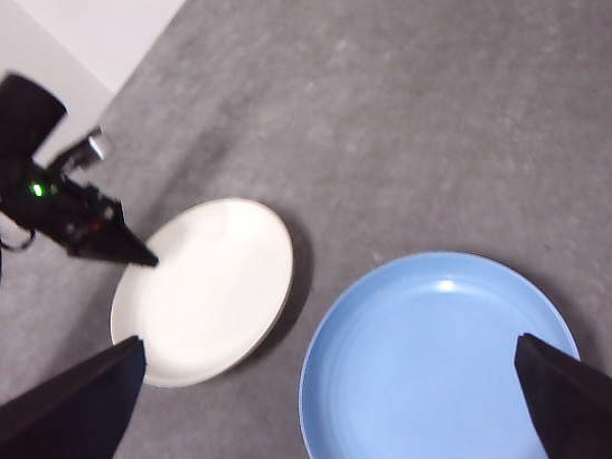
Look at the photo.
**Question:** Give the depth of the surface at (246, 113) relative to the camera.
A: 0.679 m B: 1.071 m C: 1.691 m
**Answer:** A

**Question:** I need to know which is nearer the camera, the surface at (116, 327) or the surface at (180, 83).
A: the surface at (116, 327) B: the surface at (180, 83)
**Answer:** A

**Question:** Tell me whether the surface at (368, 385) is closer to the camera than the surface at (423, 142).
A: No B: Yes
**Answer:** B

**Question:** How far does the surface at (175, 404) lie from the point of view of this shot?
A: 0.475 m B: 0.958 m
**Answer:** A

**Question:** Estimate the distance that separates the surface at (246, 113) and the surface at (423, 142).
A: 0.125 m B: 0.273 m
**Answer:** B

